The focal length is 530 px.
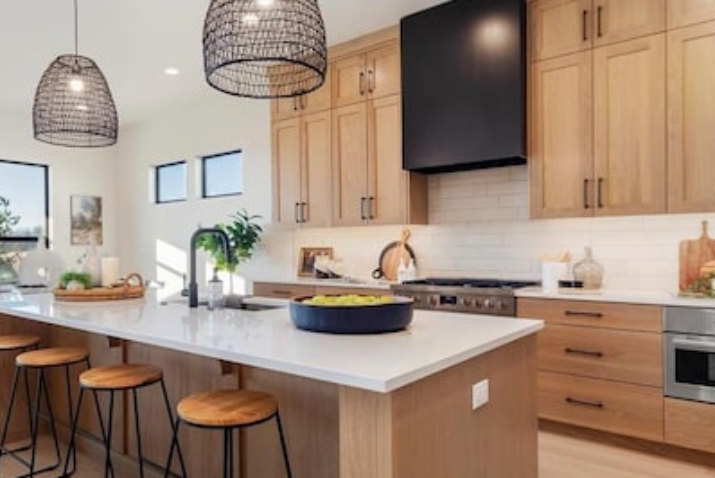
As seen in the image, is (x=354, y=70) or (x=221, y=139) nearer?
(x=354, y=70)

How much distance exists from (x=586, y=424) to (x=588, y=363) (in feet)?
1.17

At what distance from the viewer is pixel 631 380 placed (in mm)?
3119

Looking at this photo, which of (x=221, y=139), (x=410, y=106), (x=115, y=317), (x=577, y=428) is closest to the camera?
(x=115, y=317)

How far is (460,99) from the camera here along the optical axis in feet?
12.6

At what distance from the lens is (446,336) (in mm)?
1700

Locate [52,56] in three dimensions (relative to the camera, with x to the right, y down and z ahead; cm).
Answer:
(-279, -167, 450)

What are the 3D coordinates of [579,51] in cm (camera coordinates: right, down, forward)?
(135, -116, 353)

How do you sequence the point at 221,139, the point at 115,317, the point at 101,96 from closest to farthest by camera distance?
the point at 115,317 → the point at 101,96 → the point at 221,139

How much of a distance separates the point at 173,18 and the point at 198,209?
8.45ft

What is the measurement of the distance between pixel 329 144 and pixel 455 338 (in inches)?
126

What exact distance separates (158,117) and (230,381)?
215 inches

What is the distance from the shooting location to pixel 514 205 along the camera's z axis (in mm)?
4061

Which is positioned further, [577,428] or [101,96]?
[577,428]

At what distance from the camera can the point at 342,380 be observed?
121cm

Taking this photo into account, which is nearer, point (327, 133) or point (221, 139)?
point (327, 133)

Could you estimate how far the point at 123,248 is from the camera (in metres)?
7.07

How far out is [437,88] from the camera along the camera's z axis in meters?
3.93

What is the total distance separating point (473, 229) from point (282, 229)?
2.01 m

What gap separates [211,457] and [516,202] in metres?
2.86

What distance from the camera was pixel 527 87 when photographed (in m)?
3.69

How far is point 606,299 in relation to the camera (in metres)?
3.18

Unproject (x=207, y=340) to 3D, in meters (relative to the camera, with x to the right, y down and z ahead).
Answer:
(-0.48, 0.32, 1.60)
